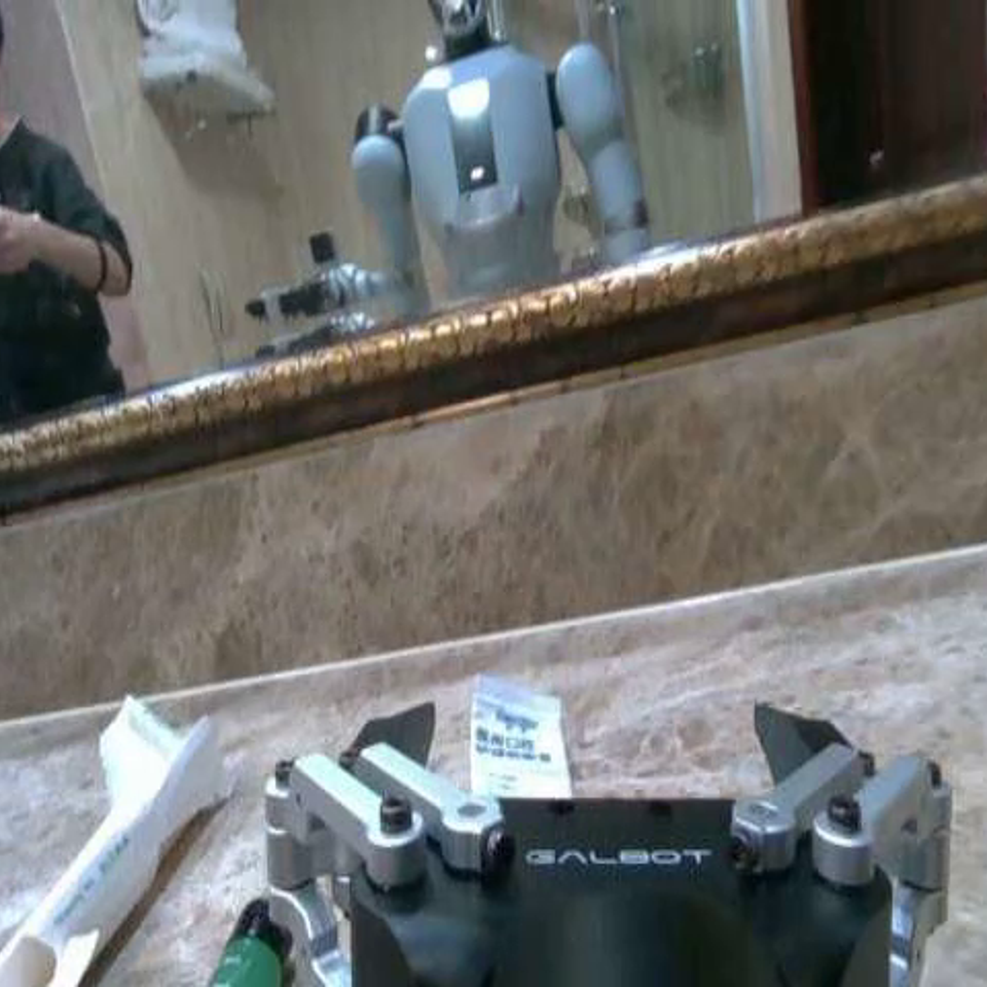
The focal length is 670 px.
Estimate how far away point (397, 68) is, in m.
2.585
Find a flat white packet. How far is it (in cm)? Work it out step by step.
Position in the image: (519, 741)
Edges: (469, 736), (566, 736)
Size in the image = 566 − 469 = 97 px
True size ≈ 5.3 cm
Depth = focal length × true size / size in the image = 670 × 5.3 / 97 = 36.6 cm
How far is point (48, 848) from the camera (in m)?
0.392
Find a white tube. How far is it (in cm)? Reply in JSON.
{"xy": [110, 835], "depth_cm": 31.9}
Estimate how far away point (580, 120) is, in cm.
119.7
